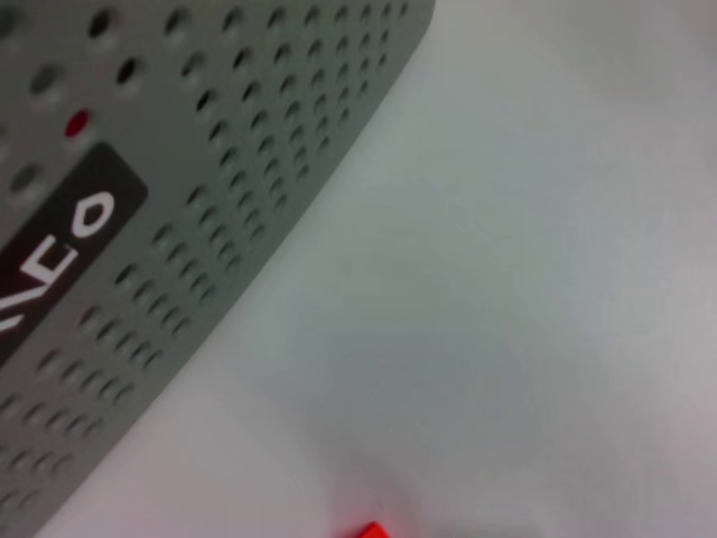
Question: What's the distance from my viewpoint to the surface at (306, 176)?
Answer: That's 19.3cm.

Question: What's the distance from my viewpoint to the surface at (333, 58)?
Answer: That's 15.9cm.

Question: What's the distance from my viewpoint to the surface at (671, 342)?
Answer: That's 20.4cm.

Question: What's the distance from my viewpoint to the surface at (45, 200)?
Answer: That's 9.7cm.

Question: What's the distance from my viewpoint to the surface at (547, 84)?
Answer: That's 23.1cm.

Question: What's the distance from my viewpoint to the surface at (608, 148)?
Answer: That's 22.4cm.

